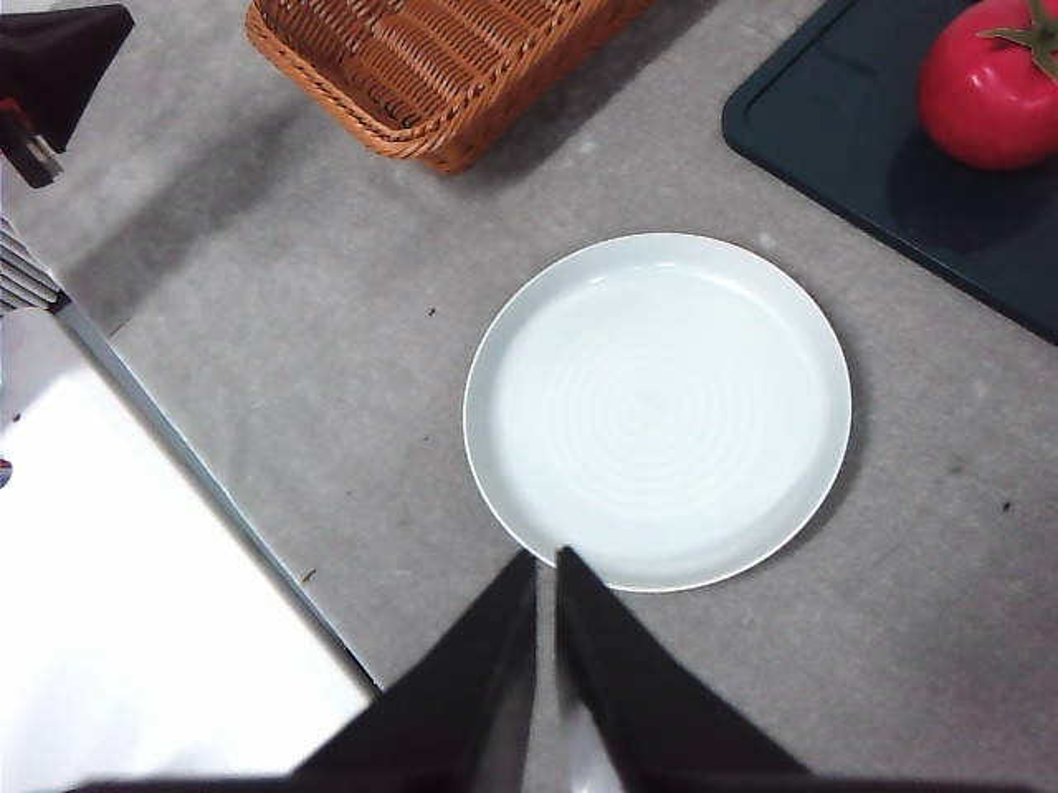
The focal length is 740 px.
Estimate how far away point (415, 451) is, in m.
0.399
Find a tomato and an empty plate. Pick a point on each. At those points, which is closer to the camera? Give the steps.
Tomato: pixel (994, 91), depth ≈ 33.2 cm
Empty plate: pixel (660, 408), depth ≈ 37.2 cm
Comparison: 33.2 < 37.2
Answer: tomato
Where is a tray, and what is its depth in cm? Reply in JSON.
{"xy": [860, 149], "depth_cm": 40.0}
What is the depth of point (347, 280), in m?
0.452
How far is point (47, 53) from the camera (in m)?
0.375
